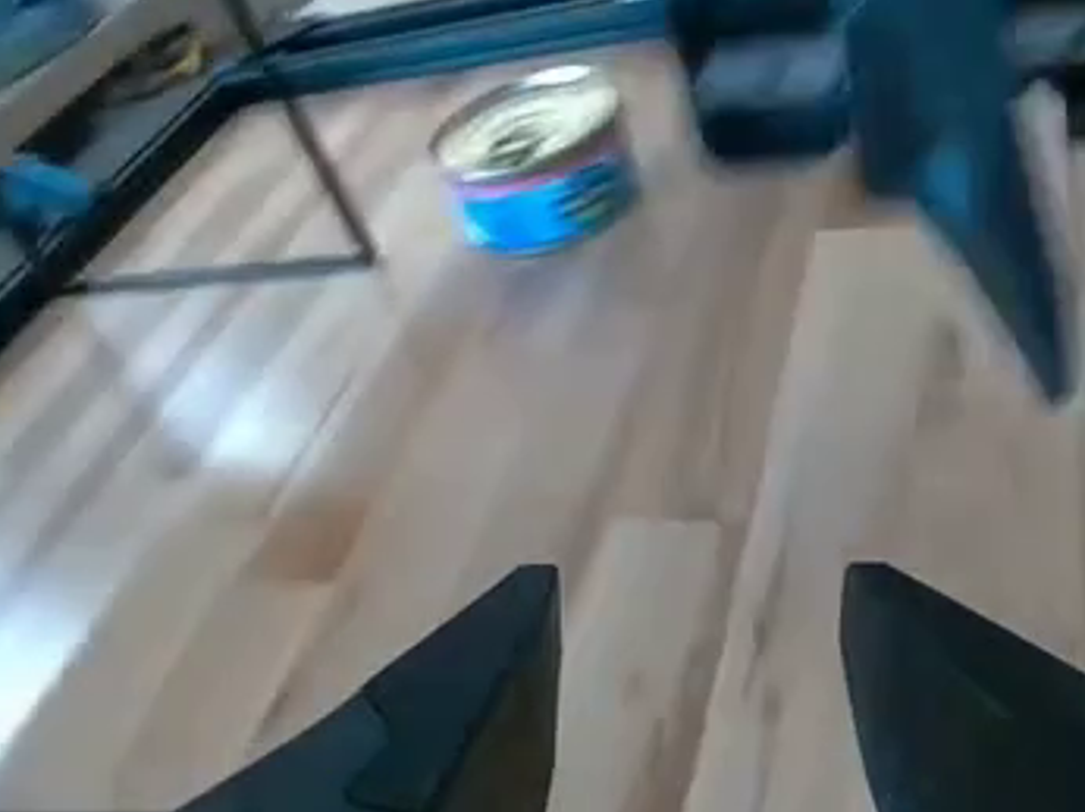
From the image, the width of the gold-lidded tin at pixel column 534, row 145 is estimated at 74 millimetres.
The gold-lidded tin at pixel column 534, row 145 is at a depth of 417 millimetres.
